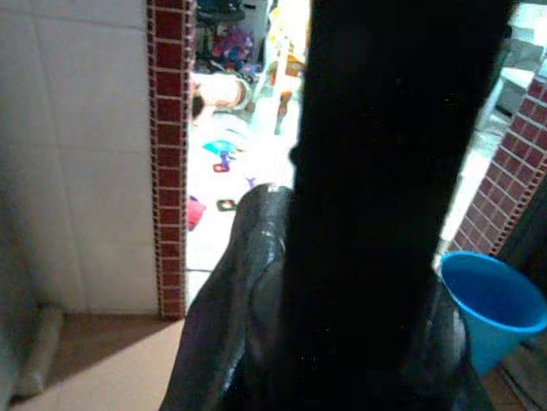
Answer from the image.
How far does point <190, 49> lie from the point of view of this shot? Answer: 671 mm
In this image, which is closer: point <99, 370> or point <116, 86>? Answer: point <116, 86>
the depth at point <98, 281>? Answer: 927 mm
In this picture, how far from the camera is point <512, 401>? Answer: 954 mm
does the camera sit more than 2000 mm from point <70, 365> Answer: nope
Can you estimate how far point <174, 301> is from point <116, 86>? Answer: 531 mm
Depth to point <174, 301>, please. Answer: 974 mm
